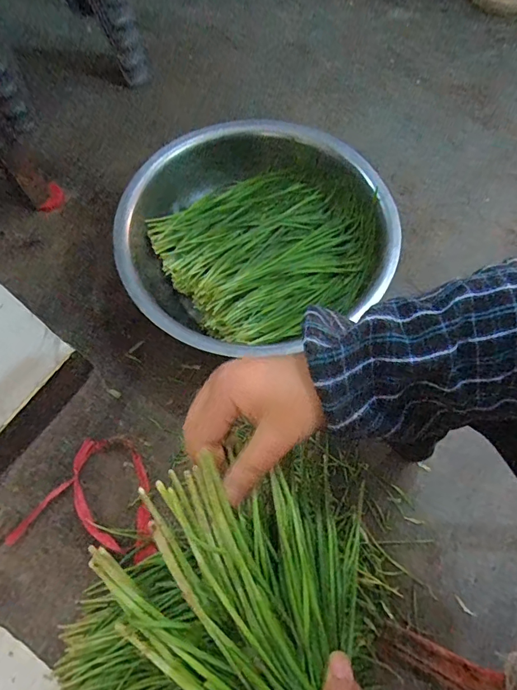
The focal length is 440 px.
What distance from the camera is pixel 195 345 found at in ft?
2.268

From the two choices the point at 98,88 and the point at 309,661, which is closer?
the point at 309,661

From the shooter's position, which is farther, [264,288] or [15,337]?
[264,288]

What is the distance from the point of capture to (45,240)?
36.45 inches

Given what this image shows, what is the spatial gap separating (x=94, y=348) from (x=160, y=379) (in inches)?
5.75

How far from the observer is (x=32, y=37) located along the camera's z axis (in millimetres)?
1044

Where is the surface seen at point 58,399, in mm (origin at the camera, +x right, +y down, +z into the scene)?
(-367, 100, 801)

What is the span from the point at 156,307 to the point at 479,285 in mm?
540

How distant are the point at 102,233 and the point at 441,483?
820mm

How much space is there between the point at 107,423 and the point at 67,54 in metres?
0.936

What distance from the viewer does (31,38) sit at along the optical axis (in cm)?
104.2

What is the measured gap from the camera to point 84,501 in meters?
0.730

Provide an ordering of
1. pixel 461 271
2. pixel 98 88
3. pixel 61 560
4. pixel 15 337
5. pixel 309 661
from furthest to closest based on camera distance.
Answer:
pixel 98 88, pixel 461 271, pixel 61 560, pixel 15 337, pixel 309 661

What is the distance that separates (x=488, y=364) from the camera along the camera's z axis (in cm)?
27.4

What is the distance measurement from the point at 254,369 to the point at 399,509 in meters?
0.583

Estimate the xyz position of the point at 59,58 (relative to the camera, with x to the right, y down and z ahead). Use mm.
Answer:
(-496, -712, 1087)

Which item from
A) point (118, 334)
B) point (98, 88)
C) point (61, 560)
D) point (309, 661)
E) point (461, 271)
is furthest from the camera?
point (98, 88)

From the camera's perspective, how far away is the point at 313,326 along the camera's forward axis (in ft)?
0.918

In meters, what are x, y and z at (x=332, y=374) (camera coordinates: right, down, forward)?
(0.044, 0.018, 0.260)

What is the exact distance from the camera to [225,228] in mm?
871

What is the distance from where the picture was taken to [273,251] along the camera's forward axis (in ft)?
2.727

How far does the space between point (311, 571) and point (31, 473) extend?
2.089ft
